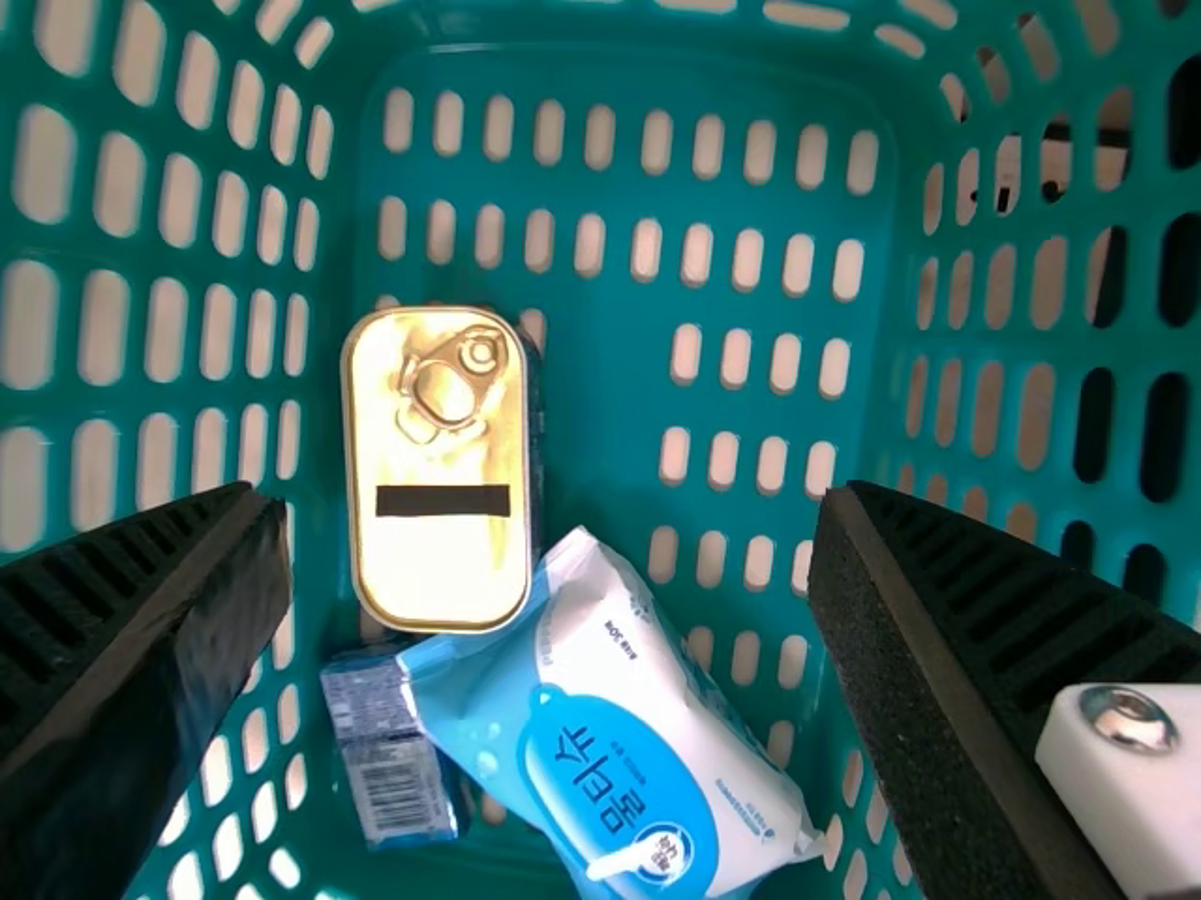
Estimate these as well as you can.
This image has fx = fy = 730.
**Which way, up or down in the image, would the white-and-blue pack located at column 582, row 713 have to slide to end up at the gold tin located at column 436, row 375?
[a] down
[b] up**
[b]

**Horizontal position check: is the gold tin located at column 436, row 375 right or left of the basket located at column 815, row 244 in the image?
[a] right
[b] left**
[b]

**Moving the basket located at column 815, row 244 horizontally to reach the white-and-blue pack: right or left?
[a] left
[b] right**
[a]

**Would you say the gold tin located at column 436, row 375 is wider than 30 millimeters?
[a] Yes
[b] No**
[a]

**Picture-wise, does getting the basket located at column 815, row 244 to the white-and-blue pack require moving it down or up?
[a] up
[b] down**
[b]

